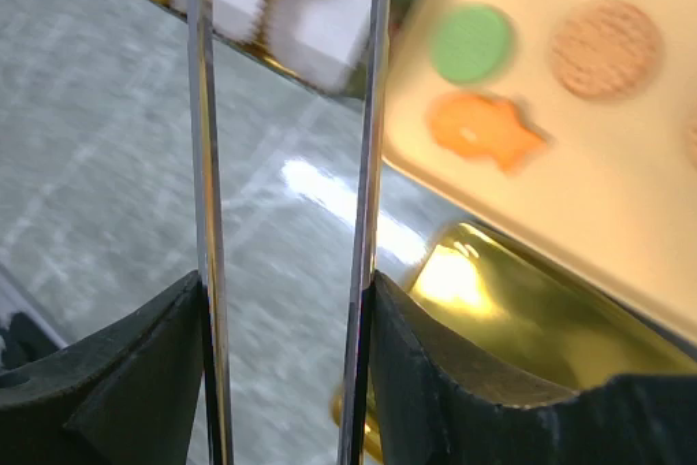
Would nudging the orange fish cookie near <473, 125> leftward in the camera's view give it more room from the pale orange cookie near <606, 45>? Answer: yes
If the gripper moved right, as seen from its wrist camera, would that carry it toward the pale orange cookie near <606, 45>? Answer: yes
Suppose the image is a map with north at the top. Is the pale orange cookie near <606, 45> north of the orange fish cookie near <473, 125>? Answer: yes
